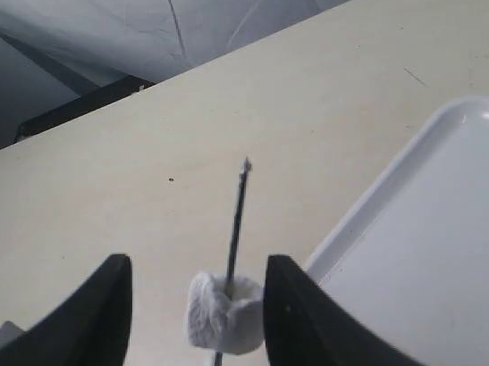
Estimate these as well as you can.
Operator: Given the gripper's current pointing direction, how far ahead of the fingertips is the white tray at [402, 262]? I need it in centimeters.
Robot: 17.0cm
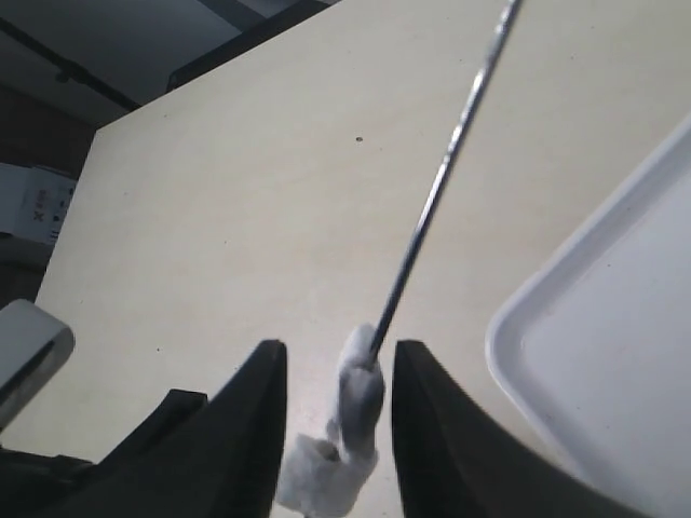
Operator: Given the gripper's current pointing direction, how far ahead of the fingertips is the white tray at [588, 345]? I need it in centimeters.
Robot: 13.5cm
